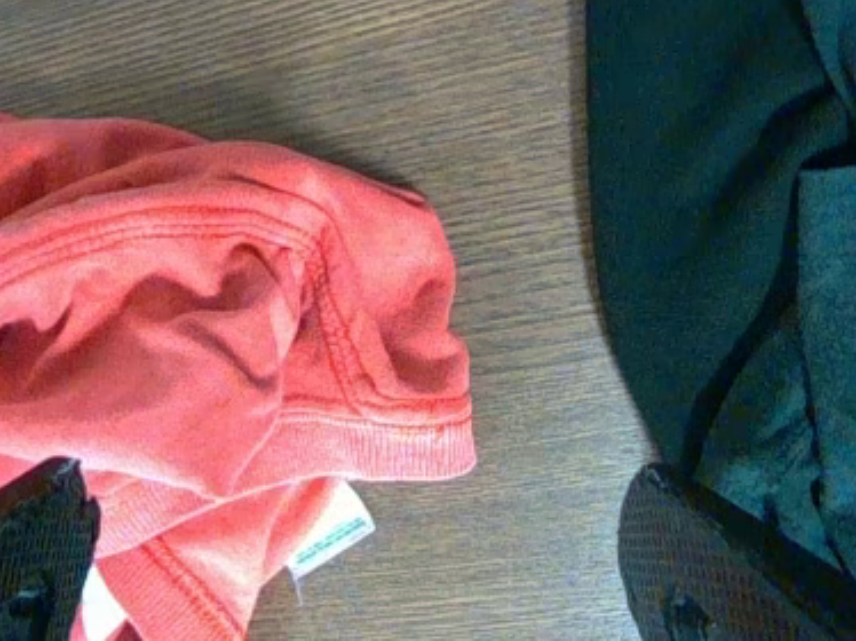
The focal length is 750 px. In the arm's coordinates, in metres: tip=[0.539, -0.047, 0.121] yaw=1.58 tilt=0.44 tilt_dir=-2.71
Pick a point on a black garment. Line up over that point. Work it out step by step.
Black garment: at (843, 12)
Going straight down, the gripper lands at: (432, 344)
Gap right in the image ≈ 0.099 m
Gap up in the image ≈ 0.085 m
Image right, in the arm's axes = (cos(yaw), sin(yaw)) = (cos(1.58), sin(1.58)) = (-0.009, 1.000)
Image up, in the arm's axes = (-sin(yaw), cos(yaw)) = (-1.000, -0.009)
Move = gap right × image right + gap up × image up = 0.099 × (-0.009, 1.000) + 0.085 × (-1.000, -0.009) = (-0.086, 0.098) m
Target = tip + move = (0.539, -0.047) + (-0.086, 0.098) = (0.453, 0.051) m
Distance to move = √((-0.086)² + 0.098²) = 0.130 m
Lined up already (within 0.02 m)? 0.130 ≥ 0.02, so no
